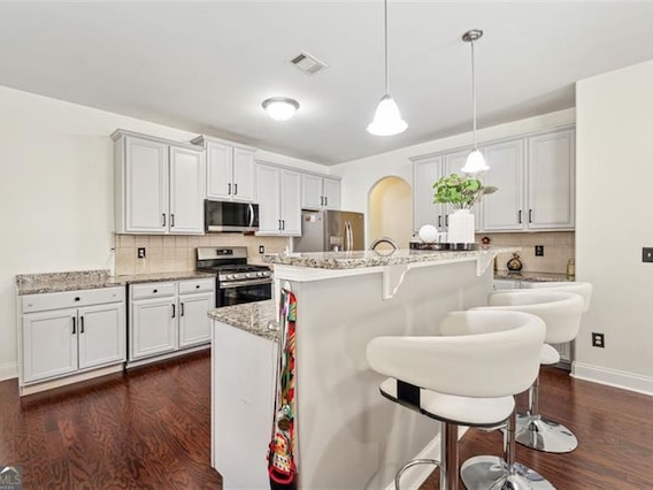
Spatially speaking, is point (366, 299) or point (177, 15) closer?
point (366, 299)

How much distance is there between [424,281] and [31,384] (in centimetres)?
328

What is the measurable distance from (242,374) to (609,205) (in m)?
3.29

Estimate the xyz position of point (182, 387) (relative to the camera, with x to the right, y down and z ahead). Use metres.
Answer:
(-1.28, 1.26, 2.87)

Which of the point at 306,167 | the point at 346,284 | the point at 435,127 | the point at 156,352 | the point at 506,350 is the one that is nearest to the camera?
the point at 506,350

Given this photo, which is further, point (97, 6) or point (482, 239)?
point (482, 239)

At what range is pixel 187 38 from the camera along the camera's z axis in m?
2.27

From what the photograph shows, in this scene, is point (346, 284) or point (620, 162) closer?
point (346, 284)

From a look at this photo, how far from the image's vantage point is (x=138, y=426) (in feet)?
7.34

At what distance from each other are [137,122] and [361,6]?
3.01m

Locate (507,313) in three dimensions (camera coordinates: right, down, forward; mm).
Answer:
(792, 300, 1458)

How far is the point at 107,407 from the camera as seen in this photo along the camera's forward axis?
250cm

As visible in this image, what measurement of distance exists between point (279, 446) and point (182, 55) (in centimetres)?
270

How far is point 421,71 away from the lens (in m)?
2.79

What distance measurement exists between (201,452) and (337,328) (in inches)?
53.7

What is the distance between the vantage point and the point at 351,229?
5454 millimetres

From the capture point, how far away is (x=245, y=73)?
108 inches

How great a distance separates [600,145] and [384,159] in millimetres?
2884

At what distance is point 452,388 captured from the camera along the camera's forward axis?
100cm

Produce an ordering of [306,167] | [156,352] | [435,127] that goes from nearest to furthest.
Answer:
[156,352] < [435,127] < [306,167]

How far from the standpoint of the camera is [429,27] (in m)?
2.20

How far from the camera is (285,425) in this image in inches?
46.6

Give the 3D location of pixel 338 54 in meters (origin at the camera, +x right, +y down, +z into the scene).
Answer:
(0.09, -1.44, 2.49)
